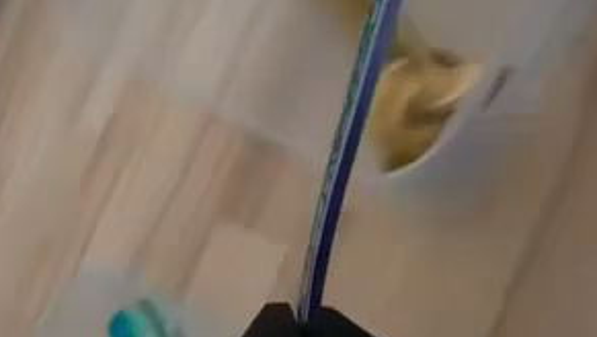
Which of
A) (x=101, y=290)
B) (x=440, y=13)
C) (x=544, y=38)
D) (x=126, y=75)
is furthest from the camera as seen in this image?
(x=126, y=75)

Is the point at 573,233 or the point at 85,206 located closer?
the point at 573,233

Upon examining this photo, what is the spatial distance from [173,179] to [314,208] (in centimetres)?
8.0

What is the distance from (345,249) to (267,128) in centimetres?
7.2

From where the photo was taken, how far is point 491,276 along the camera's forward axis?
0.829 feet

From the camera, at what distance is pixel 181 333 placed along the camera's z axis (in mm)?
297

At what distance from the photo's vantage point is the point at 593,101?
0.852 ft

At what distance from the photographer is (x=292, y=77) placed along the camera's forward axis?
320 millimetres

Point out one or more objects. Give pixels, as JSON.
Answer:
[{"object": "purple-and-teal spoon", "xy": [378, 46]}]

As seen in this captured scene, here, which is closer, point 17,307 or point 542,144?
point 542,144

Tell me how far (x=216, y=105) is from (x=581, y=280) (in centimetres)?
18.3

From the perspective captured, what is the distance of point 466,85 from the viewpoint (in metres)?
0.25

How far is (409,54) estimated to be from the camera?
0.28m

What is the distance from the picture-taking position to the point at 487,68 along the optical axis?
0.25 meters

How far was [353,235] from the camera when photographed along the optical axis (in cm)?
28.0

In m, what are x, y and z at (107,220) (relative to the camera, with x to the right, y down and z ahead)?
(-0.099, 0.027, 0.337)

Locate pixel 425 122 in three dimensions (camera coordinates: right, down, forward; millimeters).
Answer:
(46, -17, 252)
